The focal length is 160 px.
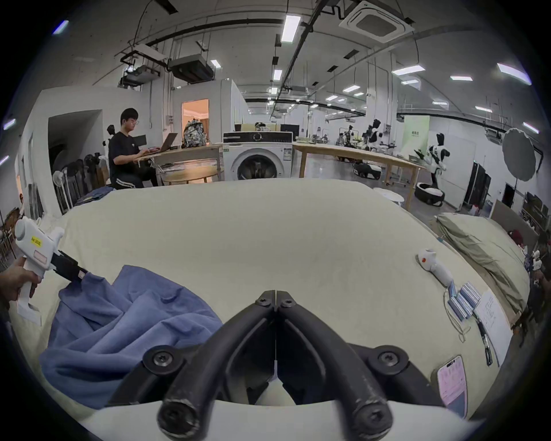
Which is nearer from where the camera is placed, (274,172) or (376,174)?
(274,172)

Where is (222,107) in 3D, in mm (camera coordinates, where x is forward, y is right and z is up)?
(4870, -1951, 4138)

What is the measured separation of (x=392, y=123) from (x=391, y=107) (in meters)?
0.684

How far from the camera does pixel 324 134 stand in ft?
22.855

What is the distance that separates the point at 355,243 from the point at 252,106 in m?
8.569

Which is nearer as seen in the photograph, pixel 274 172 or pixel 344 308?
pixel 344 308

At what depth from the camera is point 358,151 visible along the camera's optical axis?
1.409 m

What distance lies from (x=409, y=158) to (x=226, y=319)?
5.092m

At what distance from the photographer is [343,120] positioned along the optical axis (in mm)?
6431

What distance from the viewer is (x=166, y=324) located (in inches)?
7.43

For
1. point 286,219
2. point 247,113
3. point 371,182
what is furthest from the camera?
point 247,113

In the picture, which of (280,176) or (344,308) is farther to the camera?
(280,176)

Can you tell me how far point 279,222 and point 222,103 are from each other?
20.949 feet

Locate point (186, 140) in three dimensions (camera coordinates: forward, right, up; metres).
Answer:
(1.356, -0.897, 0.804)

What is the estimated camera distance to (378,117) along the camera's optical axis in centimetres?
452.4

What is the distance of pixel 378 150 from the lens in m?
3.302

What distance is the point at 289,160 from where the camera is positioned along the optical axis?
134.3 cm

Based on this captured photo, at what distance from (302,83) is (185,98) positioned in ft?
18.495

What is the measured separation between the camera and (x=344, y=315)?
22.7cm

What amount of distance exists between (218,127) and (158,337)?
652.1 centimetres

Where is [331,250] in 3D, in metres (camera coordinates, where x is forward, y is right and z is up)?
(0.377, 0.136, -0.073)

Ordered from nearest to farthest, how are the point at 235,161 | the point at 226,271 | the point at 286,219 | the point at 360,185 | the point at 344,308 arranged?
the point at 344,308
the point at 226,271
the point at 286,219
the point at 360,185
the point at 235,161

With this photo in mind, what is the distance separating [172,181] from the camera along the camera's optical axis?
4.645 ft
